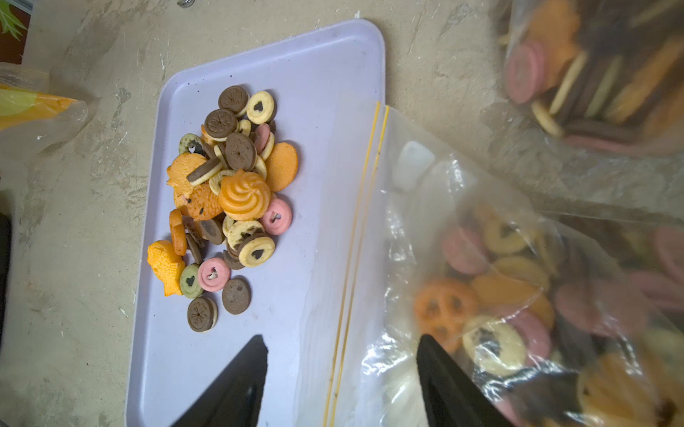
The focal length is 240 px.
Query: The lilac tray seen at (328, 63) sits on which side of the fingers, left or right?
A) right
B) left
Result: B
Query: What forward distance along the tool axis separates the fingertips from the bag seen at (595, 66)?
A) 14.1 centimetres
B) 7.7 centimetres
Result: B
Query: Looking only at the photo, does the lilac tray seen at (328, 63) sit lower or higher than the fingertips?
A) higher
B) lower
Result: A
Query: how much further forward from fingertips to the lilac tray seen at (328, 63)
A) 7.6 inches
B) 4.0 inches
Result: A
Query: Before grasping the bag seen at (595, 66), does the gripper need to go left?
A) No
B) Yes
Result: A
